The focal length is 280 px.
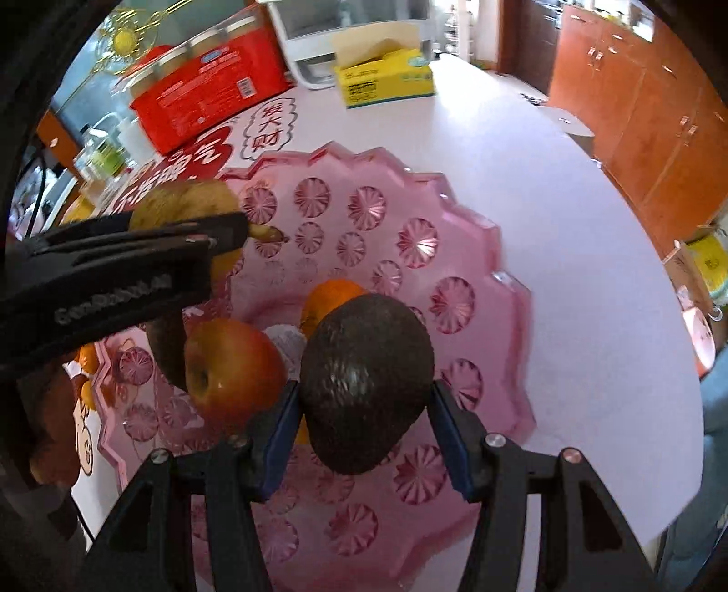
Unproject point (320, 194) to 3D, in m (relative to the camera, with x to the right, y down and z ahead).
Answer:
(-0.031, -0.083, 0.179)

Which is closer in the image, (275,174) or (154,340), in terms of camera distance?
(154,340)

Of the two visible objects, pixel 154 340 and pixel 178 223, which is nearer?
pixel 178 223

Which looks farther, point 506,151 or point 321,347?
point 506,151

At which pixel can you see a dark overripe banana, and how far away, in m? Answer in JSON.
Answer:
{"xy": [169, 351], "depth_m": 0.149}

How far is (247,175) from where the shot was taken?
0.580ft

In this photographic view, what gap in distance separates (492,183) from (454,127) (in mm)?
108

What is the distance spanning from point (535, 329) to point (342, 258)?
0.143m

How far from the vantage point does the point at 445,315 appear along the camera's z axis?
0.451 ft

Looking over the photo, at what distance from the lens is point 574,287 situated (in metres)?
0.172

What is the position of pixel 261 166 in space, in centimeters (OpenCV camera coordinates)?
(-7.6, -10.8, 17.5)

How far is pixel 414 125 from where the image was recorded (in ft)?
0.896

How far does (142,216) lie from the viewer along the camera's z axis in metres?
0.100

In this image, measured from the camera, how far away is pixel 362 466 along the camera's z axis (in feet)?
0.338

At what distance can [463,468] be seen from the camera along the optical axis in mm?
67

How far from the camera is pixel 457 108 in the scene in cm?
28.2

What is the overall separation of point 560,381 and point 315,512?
0.561ft

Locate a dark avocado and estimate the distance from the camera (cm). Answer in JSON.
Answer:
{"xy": [366, 378], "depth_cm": 9.0}

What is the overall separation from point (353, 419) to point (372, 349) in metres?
0.025

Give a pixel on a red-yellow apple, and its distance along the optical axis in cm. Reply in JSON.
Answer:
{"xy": [232, 369], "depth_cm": 12.2}
